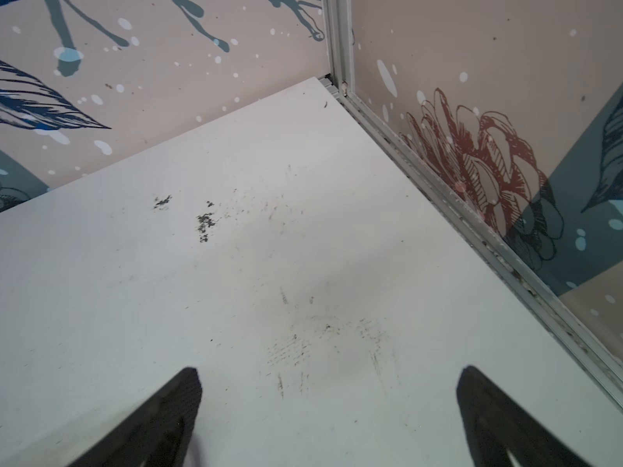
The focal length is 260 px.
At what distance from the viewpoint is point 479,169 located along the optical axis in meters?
0.319

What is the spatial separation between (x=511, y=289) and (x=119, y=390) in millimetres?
429

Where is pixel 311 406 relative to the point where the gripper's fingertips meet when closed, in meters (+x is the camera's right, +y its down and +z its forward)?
(-0.005, 0.104, 0.157)

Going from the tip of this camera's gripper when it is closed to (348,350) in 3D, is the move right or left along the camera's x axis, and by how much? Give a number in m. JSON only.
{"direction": "right", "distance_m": 0.033}

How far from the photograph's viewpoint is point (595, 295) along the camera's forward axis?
0.249m

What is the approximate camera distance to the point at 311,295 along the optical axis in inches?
12.00

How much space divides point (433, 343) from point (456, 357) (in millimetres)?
23

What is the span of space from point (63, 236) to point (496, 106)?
598mm

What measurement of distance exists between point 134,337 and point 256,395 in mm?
163

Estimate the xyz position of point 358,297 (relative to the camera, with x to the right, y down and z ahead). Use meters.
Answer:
(0.054, 0.067, 0.293)

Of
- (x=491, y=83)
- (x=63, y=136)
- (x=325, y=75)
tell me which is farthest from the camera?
(x=325, y=75)

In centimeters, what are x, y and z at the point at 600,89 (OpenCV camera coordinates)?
(20.9, -9.8, 17.4)

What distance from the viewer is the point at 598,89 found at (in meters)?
0.175

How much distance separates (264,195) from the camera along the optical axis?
1.287ft

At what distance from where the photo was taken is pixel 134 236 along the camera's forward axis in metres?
0.397

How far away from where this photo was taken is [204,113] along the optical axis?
510mm

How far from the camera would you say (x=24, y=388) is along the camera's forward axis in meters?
0.313

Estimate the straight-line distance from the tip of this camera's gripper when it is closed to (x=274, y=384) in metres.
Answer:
0.200

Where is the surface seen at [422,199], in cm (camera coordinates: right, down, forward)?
(14.9, -4.2, 33.9)

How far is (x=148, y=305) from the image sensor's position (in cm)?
33.6

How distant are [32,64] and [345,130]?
1.457ft

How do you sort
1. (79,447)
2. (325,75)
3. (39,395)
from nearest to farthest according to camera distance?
(79,447)
(39,395)
(325,75)

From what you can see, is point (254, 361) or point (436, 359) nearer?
point (436, 359)

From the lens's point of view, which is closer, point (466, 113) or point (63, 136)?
point (466, 113)

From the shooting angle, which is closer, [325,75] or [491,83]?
[491,83]

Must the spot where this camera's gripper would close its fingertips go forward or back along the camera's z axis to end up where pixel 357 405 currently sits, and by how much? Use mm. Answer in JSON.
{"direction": "forward", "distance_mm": 150}

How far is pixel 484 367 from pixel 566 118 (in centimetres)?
21.7
